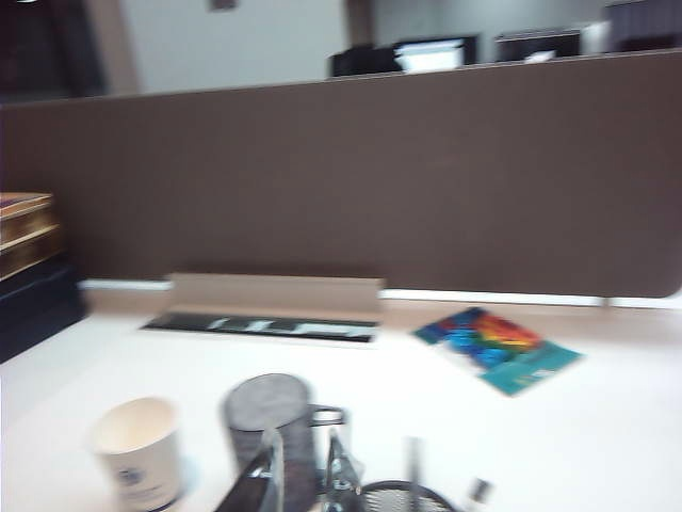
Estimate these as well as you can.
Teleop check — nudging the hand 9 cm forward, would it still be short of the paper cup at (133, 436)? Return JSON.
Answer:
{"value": true}
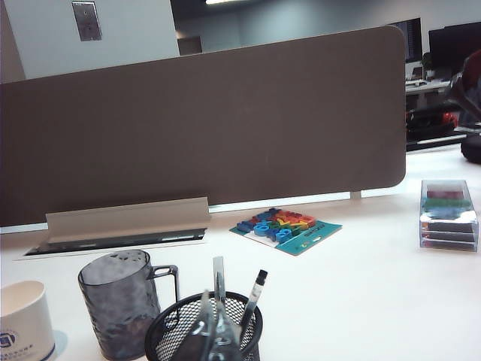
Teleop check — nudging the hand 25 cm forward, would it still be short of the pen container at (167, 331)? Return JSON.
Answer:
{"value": false}
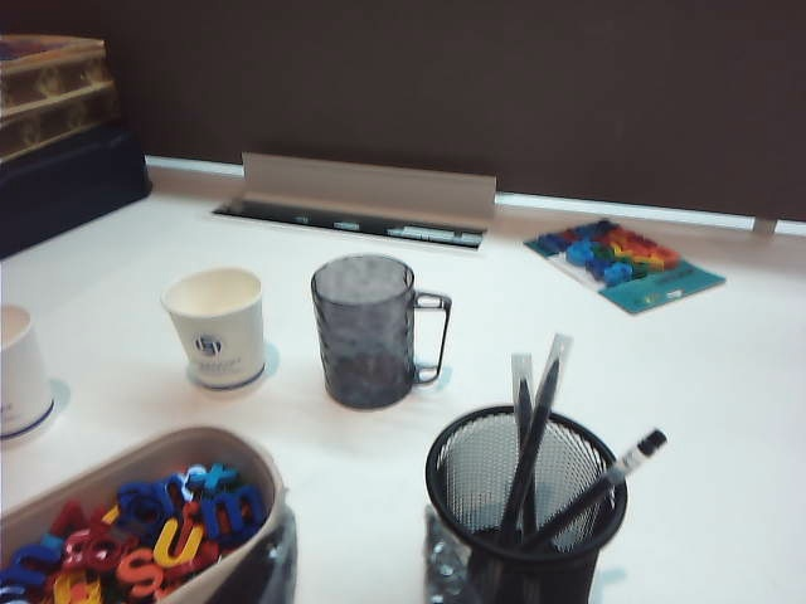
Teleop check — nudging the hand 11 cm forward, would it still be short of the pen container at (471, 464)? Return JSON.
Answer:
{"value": true}
